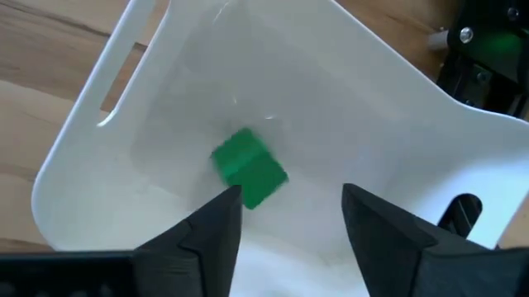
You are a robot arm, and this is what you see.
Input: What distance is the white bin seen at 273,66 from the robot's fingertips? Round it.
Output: 10 cm
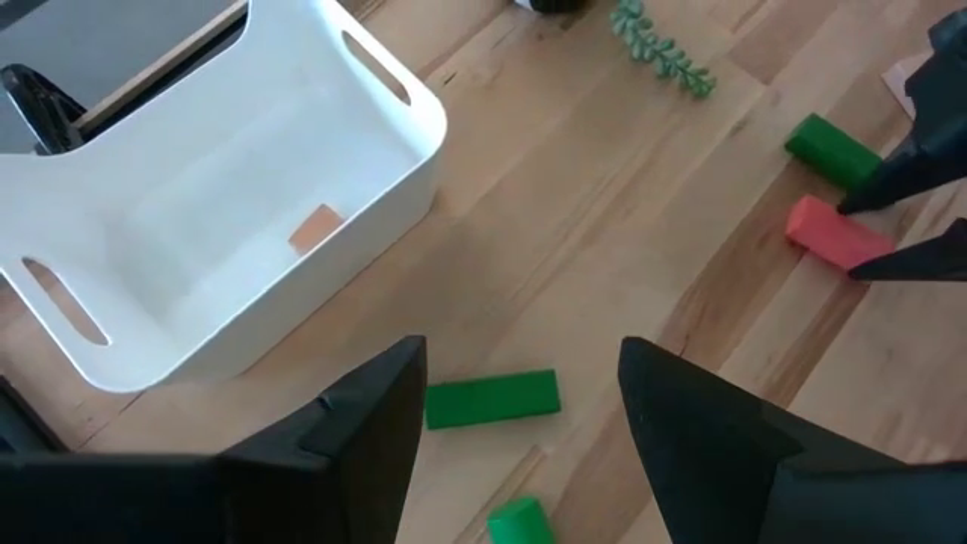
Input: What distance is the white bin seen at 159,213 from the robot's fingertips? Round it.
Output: 29 cm
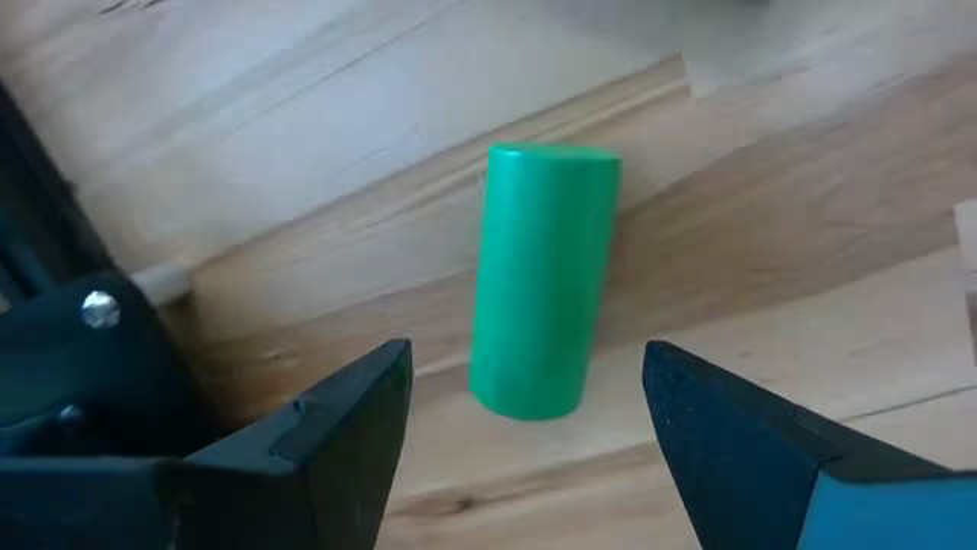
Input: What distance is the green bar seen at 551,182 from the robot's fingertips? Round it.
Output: 4 cm
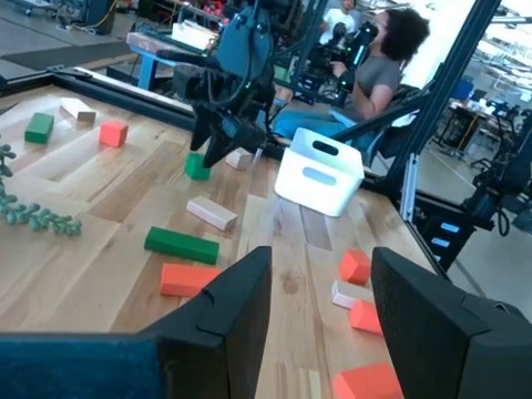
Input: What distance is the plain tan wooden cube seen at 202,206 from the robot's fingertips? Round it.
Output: 37 cm
